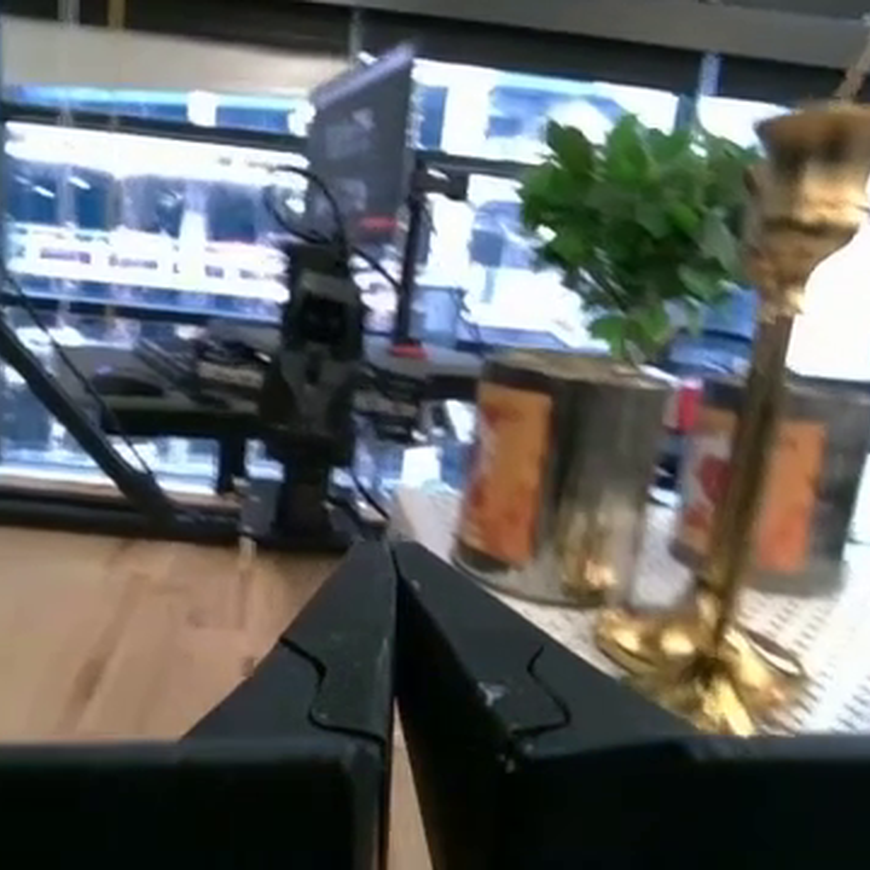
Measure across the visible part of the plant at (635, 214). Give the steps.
Real size ≈ 16.2 cm
Edges: (605, 338), (656, 129)
Size in pixels = √((656 − 605)² + (338 − 129)²) = 215 px
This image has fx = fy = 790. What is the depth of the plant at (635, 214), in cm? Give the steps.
Distance from the camera = focal length × real size / size in pixels = 790 × 16.2 / 215 = 59.5 cm
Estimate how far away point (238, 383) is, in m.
1.269
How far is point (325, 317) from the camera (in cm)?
61.8
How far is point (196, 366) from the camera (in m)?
1.280
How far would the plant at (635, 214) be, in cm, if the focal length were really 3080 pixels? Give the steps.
Distance from the camera = focal length × real size / size in pixels = 3080 × 16.2 / 215 = 232.1 cm
